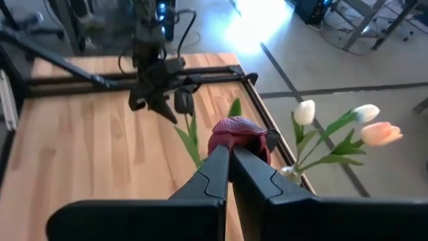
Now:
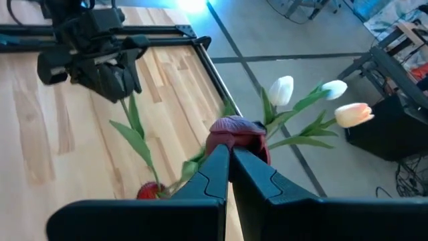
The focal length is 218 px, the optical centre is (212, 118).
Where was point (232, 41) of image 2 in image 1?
[285, 76]
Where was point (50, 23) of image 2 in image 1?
[136, 70]
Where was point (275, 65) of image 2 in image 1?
[332, 98]
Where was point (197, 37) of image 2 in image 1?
[245, 74]
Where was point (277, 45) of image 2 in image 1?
[335, 78]
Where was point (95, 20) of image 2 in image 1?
[166, 66]
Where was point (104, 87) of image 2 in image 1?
[169, 112]
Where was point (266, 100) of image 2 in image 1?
[294, 120]
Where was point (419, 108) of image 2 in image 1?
out of view
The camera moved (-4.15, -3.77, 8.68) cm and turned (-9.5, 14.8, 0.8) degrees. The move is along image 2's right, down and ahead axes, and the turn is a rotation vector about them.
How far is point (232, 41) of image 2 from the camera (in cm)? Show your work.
Match in image 1: (285, 76)
Lens distortion: small
With the camera's turn undone = (285, 76) rotated by (9.5, -14.8, -0.8) degrees = (227, 39)
Parallax in x = 227 − 232 = -5 px, too small to triangulate
Depth by eye ≈ 231.6 cm
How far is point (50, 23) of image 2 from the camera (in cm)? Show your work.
Match in image 1: (136, 70)
Lens distortion: small
With the camera's turn undone = (136, 70) rotated by (9.5, -14.8, -0.8) degrees = (57, 22)
Parallax in x = 57 − 50 = 7 px, too small to triangulate
Depth by eye ≈ 56.3 cm
